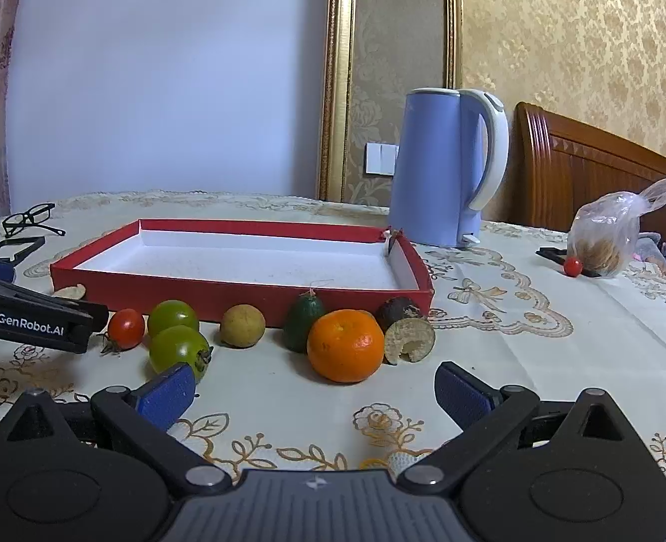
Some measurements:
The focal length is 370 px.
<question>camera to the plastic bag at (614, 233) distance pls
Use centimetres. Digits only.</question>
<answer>40.6</answer>
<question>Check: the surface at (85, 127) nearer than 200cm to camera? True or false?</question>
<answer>True.</answer>
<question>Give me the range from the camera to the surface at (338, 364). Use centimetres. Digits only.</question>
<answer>20.1</answer>
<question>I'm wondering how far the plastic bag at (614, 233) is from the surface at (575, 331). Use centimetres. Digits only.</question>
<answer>23.6</answer>
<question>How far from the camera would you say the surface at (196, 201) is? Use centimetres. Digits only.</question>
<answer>73.1</answer>
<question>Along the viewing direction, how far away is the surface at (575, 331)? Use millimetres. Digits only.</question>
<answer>283</answer>
